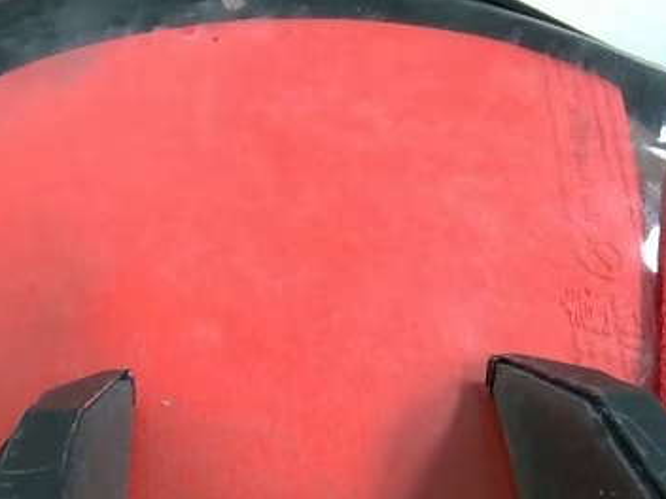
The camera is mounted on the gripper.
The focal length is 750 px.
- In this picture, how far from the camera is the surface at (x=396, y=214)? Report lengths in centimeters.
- 12.6 cm.
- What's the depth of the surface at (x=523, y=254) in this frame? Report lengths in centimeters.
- 12.5 cm.
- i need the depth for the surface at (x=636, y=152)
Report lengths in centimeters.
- 14.0 cm.
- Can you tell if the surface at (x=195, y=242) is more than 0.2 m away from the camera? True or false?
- False.
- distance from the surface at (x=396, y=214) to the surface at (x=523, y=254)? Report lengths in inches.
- 0.8 in.
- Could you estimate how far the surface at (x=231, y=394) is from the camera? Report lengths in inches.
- 4.2 in.
